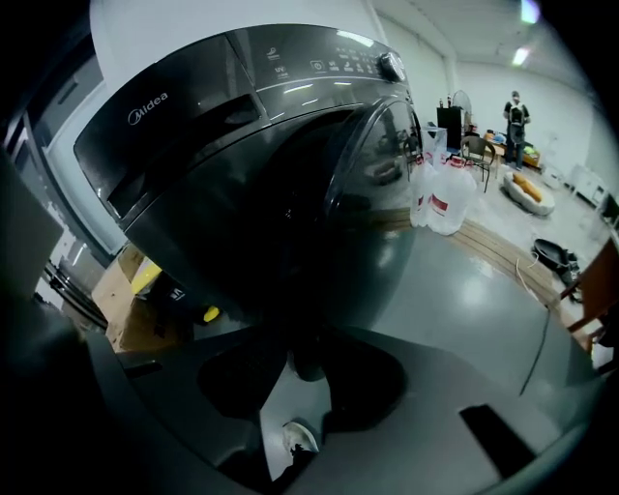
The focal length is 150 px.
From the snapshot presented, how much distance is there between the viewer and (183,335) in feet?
2.205

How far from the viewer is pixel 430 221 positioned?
2.681ft

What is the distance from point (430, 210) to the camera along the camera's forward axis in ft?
2.569

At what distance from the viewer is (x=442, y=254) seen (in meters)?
0.620

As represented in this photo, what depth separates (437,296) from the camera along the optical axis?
502 mm

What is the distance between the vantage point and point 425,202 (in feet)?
2.505

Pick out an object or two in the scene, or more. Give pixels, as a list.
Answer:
- dark grey washing machine (223, 116)

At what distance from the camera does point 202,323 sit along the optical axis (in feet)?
2.592

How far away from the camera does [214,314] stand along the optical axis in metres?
0.789

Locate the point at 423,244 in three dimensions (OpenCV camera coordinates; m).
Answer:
(0.666, -0.038, 0.703)
